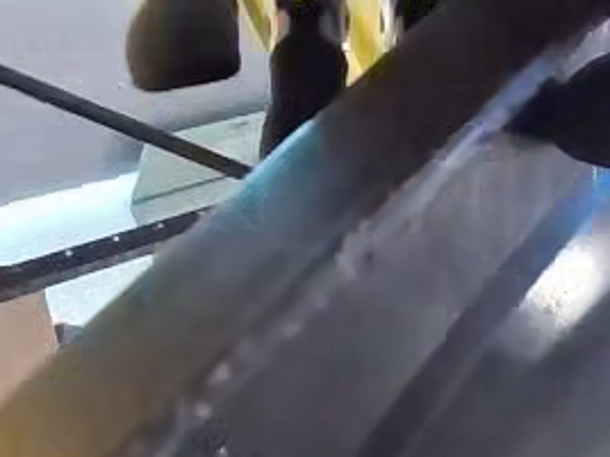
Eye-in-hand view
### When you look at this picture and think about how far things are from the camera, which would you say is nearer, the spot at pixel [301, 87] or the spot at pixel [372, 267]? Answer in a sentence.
From the camera's viewpoint, the closer of the spot at pixel [301, 87] and the spot at pixel [372, 267] is the spot at pixel [372, 267].

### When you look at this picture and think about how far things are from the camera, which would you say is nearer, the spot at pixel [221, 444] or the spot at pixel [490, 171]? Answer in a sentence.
From the camera's viewpoint, the closer of the spot at pixel [221, 444] and the spot at pixel [490, 171] is the spot at pixel [221, 444].

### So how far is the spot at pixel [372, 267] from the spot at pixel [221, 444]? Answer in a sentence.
A straight line from the spot at pixel [372, 267] to the spot at pixel [221, 444] would be 3.0 centimeters long.

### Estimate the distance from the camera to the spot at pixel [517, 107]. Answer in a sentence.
The spot at pixel [517, 107] lies at roughly 9.5 centimeters from the camera.

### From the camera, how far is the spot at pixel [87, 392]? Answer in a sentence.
The distance from the camera to the spot at pixel [87, 392] comes out to 8.1 centimeters.

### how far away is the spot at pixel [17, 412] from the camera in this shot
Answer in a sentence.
The depth of the spot at pixel [17, 412] is 8.3 centimeters.

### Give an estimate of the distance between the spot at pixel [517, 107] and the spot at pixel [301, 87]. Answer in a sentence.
As the crow flies, the spot at pixel [517, 107] to the spot at pixel [301, 87] is 6.4 centimeters.

